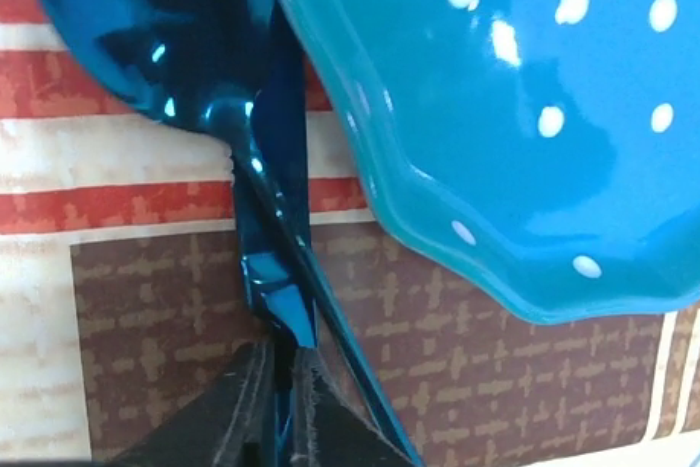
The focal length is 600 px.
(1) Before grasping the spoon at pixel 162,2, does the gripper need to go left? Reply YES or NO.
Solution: YES.
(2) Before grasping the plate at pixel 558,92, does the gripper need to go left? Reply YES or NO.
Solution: NO.
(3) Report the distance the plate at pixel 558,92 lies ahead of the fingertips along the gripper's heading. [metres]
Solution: 0.049
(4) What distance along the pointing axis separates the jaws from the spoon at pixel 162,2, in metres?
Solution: 0.033
